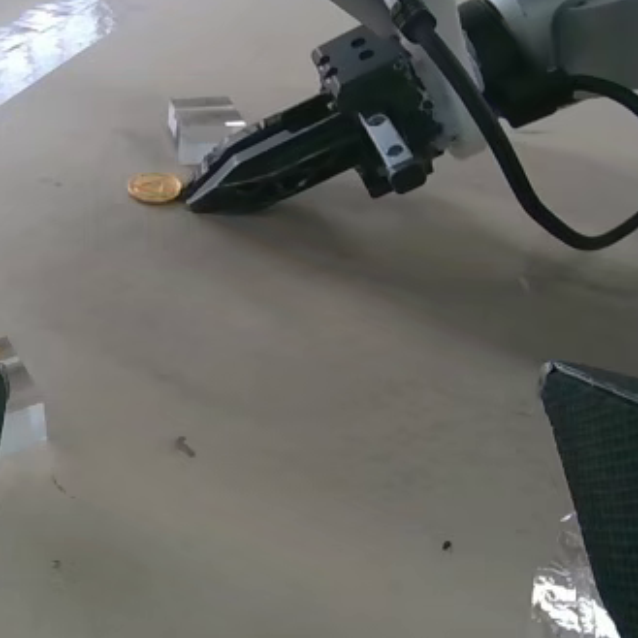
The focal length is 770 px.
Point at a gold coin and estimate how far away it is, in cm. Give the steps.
Pixel: (156, 187)
Endpoints: (128, 188), (181, 188)
Size in the image = 181 - 128 = 53 px
Physical size ≈ 2.2 cm
Distance = focal length * physical size / size in the image = 770 * 2.2 / 53 = 32.0 cm
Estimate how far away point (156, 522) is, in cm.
20.6
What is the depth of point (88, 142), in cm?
34.9
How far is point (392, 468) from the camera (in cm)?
22.6
